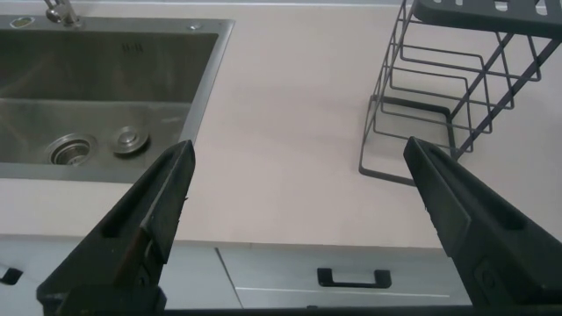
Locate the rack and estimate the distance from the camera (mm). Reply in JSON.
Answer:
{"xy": [457, 88], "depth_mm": 462}

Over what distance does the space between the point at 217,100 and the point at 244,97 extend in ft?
0.131

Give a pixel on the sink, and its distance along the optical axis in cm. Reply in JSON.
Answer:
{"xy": [114, 79], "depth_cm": 61.4}

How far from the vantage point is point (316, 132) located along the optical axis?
1.239 ft

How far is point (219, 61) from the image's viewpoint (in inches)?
19.08

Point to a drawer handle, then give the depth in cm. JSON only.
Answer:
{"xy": [354, 279], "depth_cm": 36.9}

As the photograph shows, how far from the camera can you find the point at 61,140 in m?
0.573

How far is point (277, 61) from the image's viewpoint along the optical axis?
49.3 cm

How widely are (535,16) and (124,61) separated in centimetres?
64.5

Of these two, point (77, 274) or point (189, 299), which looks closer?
point (77, 274)

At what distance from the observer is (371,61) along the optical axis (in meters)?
0.493

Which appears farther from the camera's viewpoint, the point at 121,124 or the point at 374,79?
the point at 121,124

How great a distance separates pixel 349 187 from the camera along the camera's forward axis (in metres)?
0.321

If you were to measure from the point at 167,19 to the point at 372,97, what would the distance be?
0.444 metres

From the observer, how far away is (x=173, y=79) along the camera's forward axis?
604 mm

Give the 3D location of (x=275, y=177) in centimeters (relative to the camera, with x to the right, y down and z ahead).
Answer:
(-0.5, 1.9, 32.8)

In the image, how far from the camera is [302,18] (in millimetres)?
586

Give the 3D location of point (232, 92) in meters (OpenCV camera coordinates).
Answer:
(-0.071, -0.103, 0.430)

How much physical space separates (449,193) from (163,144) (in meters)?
0.560

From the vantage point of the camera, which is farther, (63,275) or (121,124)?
(121,124)
